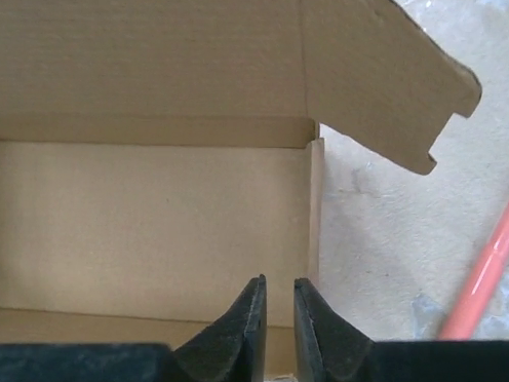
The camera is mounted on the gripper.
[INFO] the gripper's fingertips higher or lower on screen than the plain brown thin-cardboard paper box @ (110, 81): Lower
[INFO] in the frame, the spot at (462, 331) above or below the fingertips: Below
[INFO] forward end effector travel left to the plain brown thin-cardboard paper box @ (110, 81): 4.1 cm
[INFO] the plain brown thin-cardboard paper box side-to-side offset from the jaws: Left: 5.4 cm
